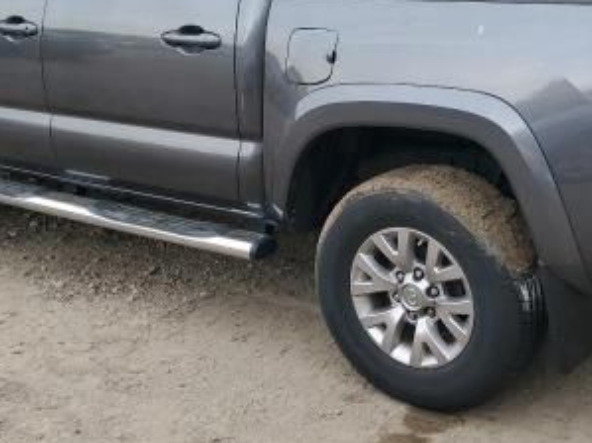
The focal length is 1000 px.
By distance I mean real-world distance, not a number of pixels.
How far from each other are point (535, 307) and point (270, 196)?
1.07 metres

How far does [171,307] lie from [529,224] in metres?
1.92

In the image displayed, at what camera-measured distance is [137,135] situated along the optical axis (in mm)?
3984

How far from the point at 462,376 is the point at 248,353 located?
39.6 inches

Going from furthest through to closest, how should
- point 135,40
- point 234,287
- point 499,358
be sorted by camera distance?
point 234,287, point 135,40, point 499,358

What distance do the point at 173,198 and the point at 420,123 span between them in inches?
50.9

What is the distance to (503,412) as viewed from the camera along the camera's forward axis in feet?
11.3

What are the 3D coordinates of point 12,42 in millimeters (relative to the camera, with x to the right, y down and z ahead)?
(-1212, -770, 4311)

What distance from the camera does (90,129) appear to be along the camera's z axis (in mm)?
4156

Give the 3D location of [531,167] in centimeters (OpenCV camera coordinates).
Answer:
(69, -16, 290)

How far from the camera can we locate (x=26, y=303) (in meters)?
4.49

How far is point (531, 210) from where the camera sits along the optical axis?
2.96 metres

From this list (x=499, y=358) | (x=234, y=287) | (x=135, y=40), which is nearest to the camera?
(x=499, y=358)

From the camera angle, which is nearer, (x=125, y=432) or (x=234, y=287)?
(x=125, y=432)

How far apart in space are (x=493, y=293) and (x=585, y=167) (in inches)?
20.7

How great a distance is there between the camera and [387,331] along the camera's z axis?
11.3ft

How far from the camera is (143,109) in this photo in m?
3.91

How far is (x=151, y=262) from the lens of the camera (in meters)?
4.90

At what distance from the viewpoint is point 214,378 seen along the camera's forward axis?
12.4 ft

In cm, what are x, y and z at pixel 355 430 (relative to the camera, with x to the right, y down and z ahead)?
(20, 70, 340)

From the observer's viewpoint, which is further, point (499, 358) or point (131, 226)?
point (131, 226)

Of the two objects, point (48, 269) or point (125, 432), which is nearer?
point (125, 432)

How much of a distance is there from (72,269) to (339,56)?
2131 mm
